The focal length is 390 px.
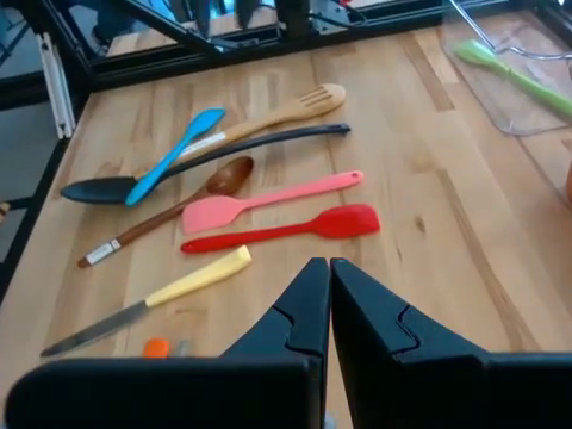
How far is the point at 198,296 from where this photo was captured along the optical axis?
1.253 feet

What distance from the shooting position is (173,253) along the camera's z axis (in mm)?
419

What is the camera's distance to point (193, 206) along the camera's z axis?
0.445 meters

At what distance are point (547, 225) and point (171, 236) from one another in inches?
15.08

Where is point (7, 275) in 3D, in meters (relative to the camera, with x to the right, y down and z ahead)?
(-0.309, 0.068, 0.438)

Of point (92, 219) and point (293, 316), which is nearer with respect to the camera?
point (293, 316)

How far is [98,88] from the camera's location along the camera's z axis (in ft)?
2.148

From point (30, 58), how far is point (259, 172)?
3218mm

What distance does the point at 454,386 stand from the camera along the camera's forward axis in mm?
43

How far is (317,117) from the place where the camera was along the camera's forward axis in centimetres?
51.6

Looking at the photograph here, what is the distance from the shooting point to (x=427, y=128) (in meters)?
0.467

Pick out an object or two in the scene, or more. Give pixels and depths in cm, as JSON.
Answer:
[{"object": "brown spoon", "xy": [176, 210], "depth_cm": 44.8}, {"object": "blue spatula", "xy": [176, 150], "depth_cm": 49.4}, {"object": "cream-handled knife", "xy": [151, 297], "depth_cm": 38.1}, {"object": "wooden fork", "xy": [275, 113], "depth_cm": 52.2}, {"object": "pink spatula", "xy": [265, 199], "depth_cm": 43.8}]

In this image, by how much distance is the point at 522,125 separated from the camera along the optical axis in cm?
44.0

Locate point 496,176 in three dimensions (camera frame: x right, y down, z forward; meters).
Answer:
(0.224, -0.040, 0.403)

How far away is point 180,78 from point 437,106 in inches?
15.99

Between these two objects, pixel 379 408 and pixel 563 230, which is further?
pixel 563 230

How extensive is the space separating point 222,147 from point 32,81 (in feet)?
1.381

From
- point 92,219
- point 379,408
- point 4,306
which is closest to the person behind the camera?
point 379,408
